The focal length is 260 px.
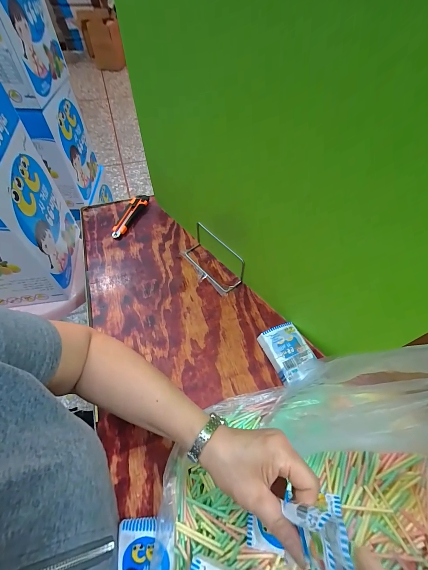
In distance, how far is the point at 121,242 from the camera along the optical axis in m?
0.628

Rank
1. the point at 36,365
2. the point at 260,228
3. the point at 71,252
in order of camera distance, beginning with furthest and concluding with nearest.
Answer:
the point at 71,252 > the point at 260,228 > the point at 36,365

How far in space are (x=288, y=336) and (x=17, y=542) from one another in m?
0.411

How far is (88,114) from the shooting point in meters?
2.268

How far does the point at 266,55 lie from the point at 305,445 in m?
0.385

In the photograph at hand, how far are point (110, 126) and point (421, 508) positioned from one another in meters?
2.706

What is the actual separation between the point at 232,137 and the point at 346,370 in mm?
337

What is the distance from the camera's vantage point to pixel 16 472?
172 millimetres

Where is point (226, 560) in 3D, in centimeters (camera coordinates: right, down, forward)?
(1.5, 31.6, 29.5)

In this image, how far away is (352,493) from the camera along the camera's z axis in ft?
1.005

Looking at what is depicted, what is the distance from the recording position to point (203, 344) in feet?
1.601

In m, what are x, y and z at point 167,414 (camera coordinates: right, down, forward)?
(-0.051, 0.142, 0.283)

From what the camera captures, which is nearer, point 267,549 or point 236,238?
point 267,549

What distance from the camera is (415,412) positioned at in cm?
25.2

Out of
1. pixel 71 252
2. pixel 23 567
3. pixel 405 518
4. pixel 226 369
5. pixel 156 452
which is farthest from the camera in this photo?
pixel 71 252

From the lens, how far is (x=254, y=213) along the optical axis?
58.4cm

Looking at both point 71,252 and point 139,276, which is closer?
point 139,276

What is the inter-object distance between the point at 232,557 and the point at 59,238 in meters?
0.772

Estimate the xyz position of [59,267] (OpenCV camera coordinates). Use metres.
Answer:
(-0.430, -0.050, 0.715)

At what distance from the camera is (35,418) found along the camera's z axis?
0.203 m

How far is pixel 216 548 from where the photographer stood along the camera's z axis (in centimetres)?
30.0

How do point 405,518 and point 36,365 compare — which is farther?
point 405,518

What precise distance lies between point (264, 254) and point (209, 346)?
13.72 inches
